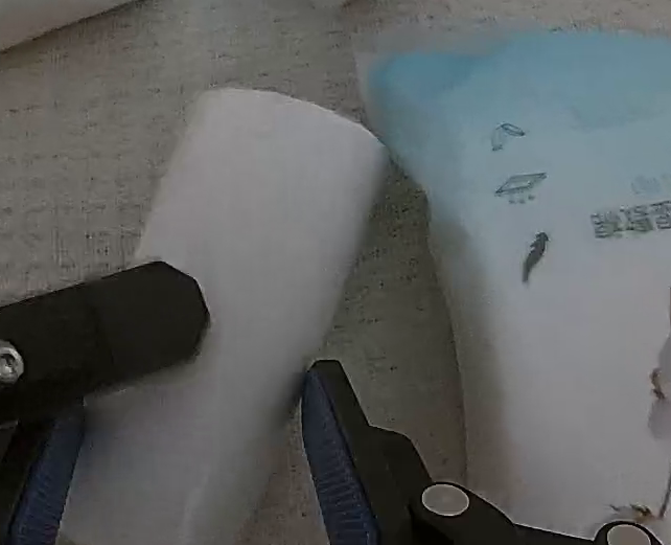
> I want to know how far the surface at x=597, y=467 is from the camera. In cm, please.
Somewhere near 10.0cm.
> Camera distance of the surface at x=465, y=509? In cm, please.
Close to 8.1cm.
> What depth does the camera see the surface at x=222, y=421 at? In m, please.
About 0.114m.
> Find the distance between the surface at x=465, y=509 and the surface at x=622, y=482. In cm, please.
I'd say 3.6cm.
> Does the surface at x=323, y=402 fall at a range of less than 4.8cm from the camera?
Nope.
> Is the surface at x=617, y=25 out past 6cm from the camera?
Yep.
